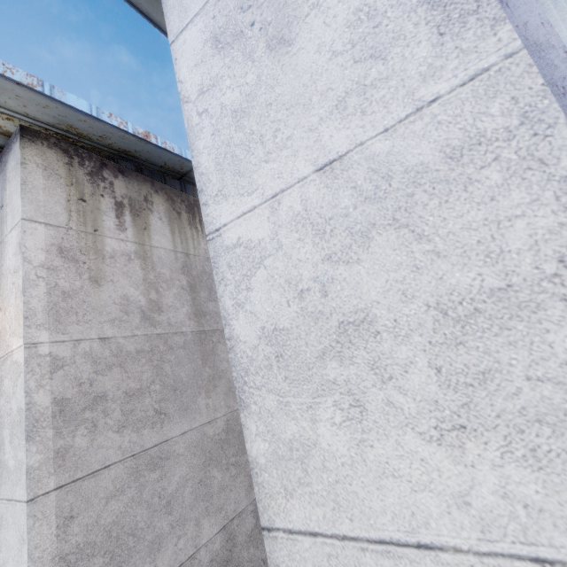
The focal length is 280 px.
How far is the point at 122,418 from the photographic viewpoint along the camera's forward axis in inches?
129

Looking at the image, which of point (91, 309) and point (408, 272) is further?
point (91, 309)

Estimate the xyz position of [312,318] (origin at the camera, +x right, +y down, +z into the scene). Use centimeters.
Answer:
(12, 14, 115)

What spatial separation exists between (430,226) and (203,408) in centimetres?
420

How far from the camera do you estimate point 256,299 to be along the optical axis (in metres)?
1.31

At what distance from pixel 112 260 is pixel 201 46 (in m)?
3.00

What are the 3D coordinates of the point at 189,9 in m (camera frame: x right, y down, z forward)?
(-0.59, -1.71, 1.77)

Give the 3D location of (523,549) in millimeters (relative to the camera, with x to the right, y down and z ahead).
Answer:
(648, 719, 766)

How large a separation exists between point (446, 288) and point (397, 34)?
967 millimetres

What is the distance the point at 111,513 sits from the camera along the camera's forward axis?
2898 mm

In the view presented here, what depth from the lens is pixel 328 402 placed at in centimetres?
109

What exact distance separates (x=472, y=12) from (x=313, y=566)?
6.66ft

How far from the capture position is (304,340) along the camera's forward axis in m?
1.16

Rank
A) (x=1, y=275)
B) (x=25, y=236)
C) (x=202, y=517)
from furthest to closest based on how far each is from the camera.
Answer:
(x=202, y=517)
(x=1, y=275)
(x=25, y=236)

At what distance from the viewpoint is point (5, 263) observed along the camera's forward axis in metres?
3.25

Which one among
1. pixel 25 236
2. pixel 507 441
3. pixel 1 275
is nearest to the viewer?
pixel 507 441

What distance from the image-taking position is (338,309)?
1.10m

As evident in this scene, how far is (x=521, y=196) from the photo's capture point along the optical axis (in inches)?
32.7

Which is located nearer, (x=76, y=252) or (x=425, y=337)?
(x=425, y=337)

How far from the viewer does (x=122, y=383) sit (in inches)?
134

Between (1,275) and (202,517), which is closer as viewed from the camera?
(1,275)

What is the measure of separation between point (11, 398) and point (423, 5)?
4269 mm

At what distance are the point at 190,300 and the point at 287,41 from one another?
13.0 ft
